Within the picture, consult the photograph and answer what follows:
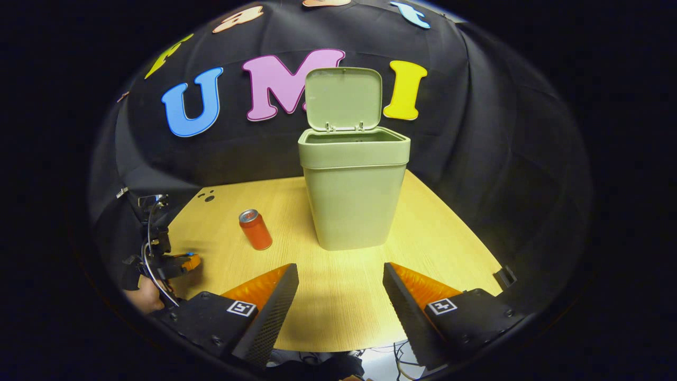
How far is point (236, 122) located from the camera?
0.504 metres

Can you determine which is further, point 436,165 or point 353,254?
point 436,165

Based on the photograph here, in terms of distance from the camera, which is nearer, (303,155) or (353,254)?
(303,155)

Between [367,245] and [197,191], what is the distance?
0.958 meters

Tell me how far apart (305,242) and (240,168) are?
0.522m

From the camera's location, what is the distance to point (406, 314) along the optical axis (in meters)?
0.076

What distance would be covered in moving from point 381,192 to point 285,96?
48.0 cm

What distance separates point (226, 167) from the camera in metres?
0.662

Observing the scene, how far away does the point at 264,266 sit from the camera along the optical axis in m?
0.363

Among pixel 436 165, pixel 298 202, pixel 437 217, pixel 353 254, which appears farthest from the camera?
pixel 436 165

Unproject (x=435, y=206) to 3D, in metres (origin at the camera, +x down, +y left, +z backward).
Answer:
(0.039, -0.349, -0.546)

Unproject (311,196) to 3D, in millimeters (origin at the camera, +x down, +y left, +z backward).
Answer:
(-1, 50, -317)

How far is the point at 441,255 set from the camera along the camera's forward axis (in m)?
0.360

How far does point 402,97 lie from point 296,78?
0.386 metres

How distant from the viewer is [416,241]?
0.415m

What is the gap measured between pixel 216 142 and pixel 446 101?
3.241 ft

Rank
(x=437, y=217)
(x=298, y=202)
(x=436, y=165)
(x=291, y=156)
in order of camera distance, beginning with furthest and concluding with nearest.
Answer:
(x=436, y=165), (x=291, y=156), (x=298, y=202), (x=437, y=217)

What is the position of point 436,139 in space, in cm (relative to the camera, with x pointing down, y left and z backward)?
(-29.8, -45.2, -65.5)

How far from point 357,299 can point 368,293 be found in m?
0.027

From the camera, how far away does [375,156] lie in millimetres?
259

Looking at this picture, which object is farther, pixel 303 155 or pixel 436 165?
pixel 436 165

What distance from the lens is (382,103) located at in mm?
528

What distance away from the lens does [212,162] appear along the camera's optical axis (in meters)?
0.622
